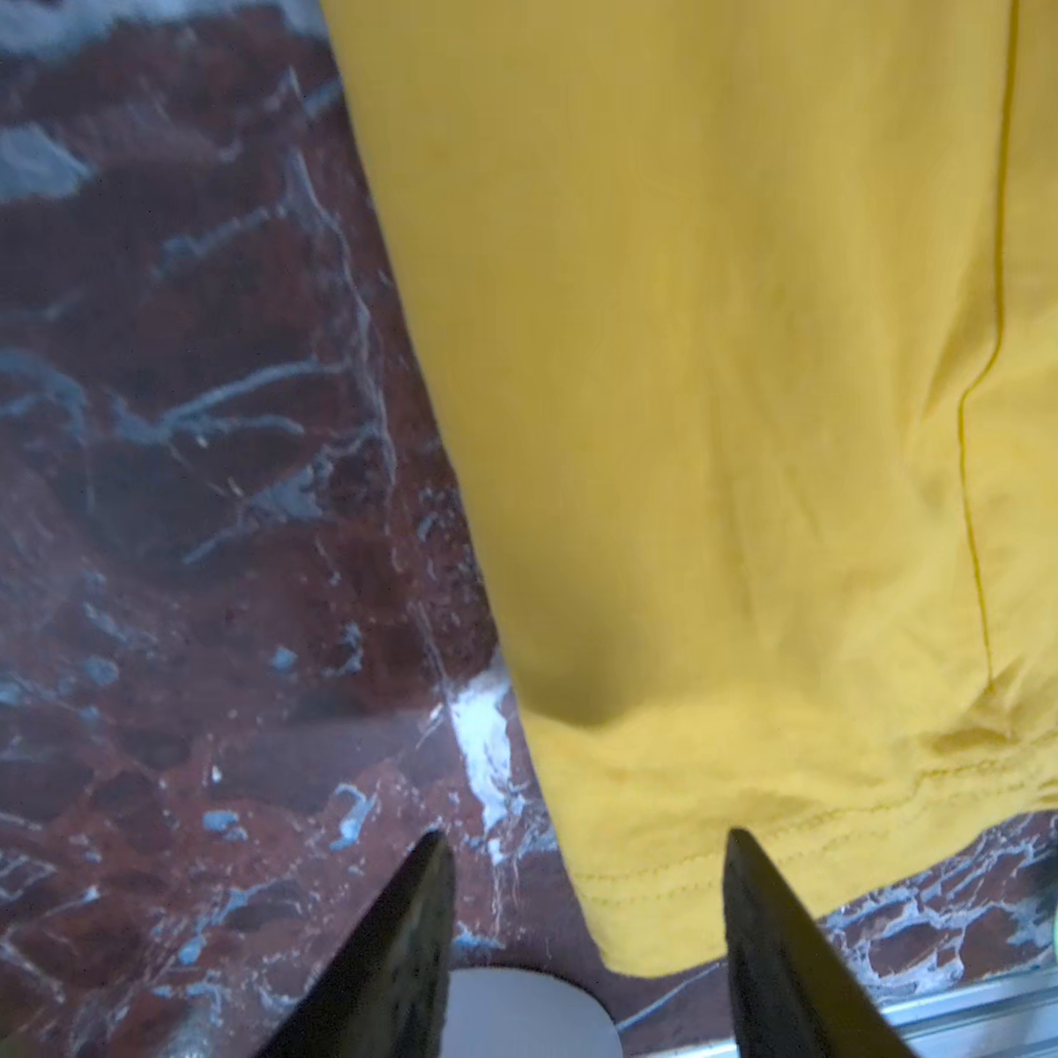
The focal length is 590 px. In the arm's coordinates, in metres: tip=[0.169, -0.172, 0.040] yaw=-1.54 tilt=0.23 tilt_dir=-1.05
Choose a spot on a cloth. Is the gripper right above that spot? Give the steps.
Cloth: pixel (920, 321)
Going straight down, the gripper lands at: (553, 759)
Error right in the picture ≈ 0.062 m
Error up in the picture ≈ 0.076 m
Picture right, in the arm's axes = (cos(yaw), sin(yaw)) = (cos(-1.54), sin(-1.54)) = (0.031, -1.000)
Picture up, in the arm's axes = (-sin(yaw), cos(yaw)) = (1.000, 0.031)
Move = error right × picture right + error up × picture up = 0.062 × (0.031, -1.000) + 0.076 × (1.000, 0.031) = (0.078, -0.060) m
Target = tip + move = (0.169, -0.172) + (0.078, -0.060) = (0.247, -0.232) m
Distance to move = √(0.078² + (-0.060)²) = 0.098 m
Lined up (within 0.02 m)? 0.098 ≥ 0.02, so no
